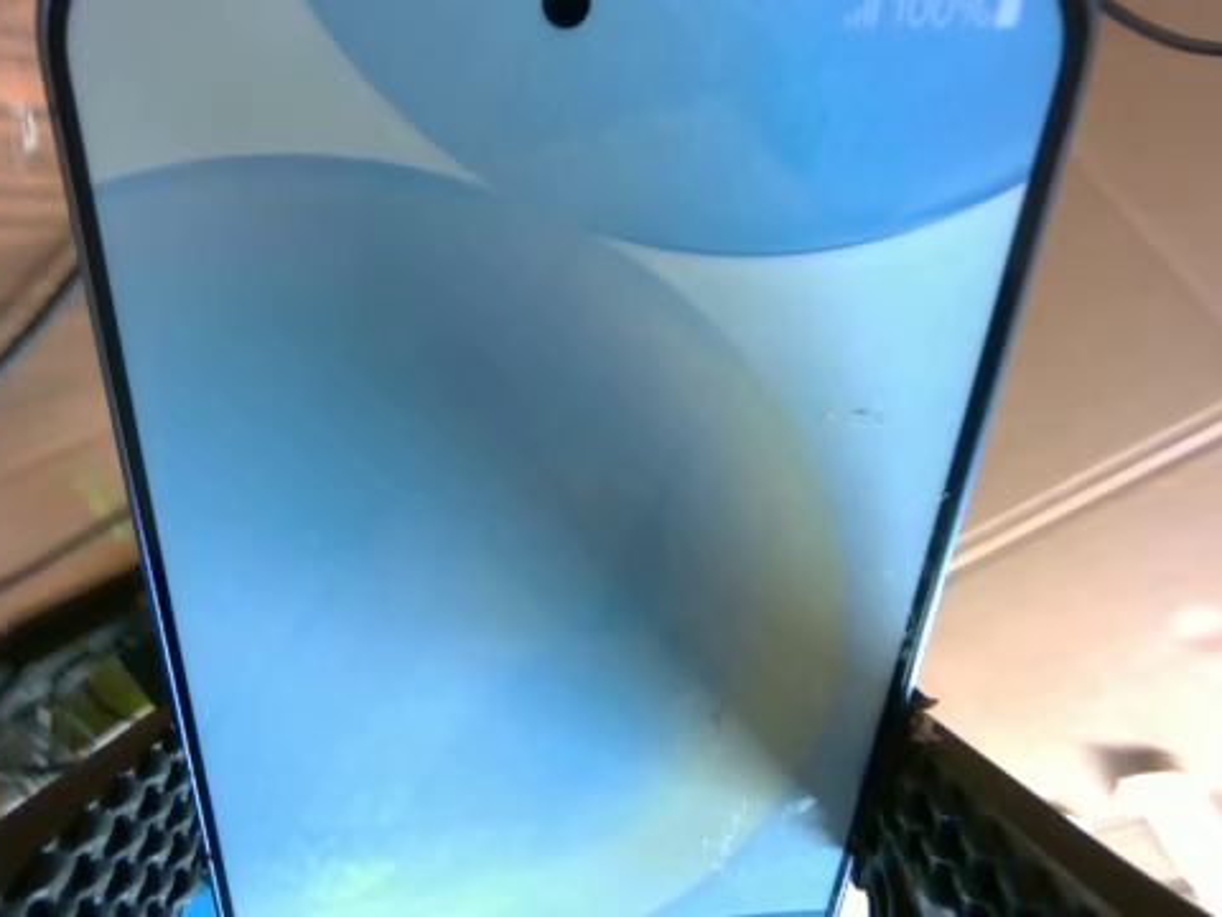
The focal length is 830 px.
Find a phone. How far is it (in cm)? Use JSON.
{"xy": [556, 266], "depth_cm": 6.5}
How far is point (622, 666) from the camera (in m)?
0.081
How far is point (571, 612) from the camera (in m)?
0.078
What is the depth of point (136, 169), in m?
0.062
